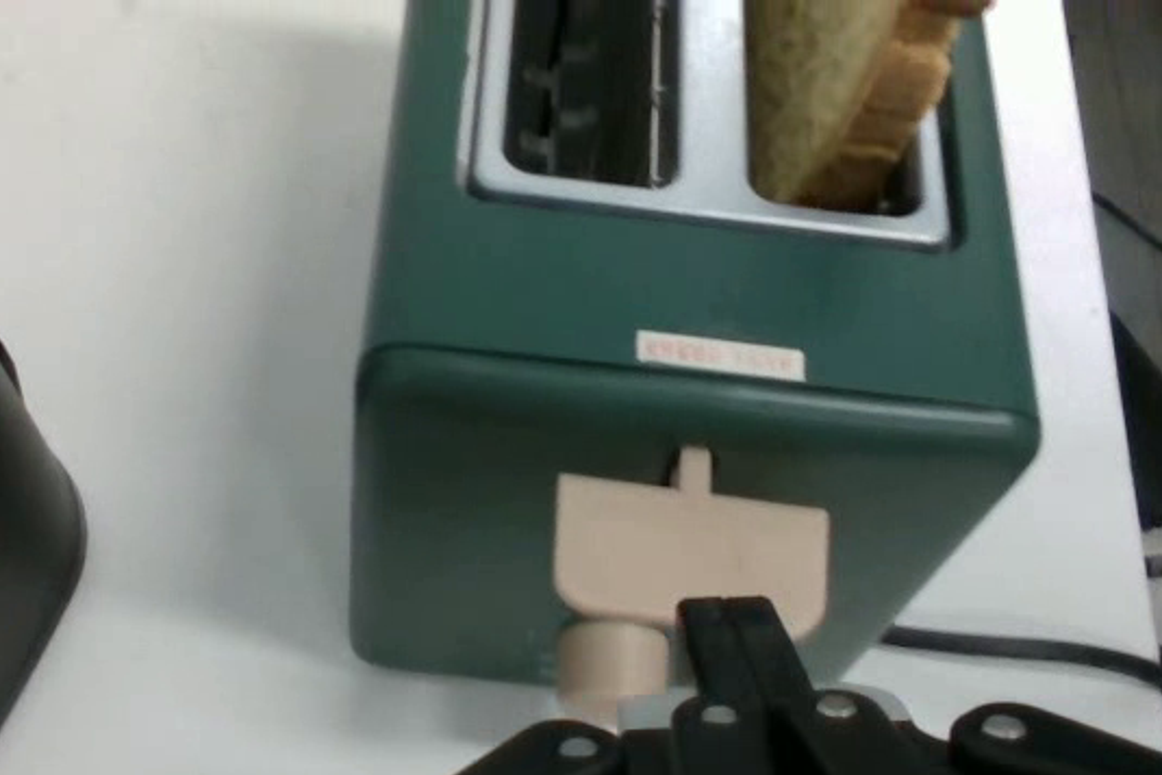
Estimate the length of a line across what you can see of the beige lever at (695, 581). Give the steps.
Physical size ≈ 5.1 cm
Endpoints: (555, 588), (828, 575)
Apparent size = √((828 − 555)² + (588 − 575)²) = 273 px
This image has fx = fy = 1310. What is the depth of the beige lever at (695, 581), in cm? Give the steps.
Distance = focal length × physical size / apparent size = 1310 × 5.1 / 273 = 24.5 cm
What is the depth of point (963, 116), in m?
0.27
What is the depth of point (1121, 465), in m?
0.44
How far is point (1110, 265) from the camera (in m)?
1.21
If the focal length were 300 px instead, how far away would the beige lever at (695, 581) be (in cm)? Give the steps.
Distance = focal length × physical size / apparent size = 300 × 5.1 / 273 = 5.6 cm
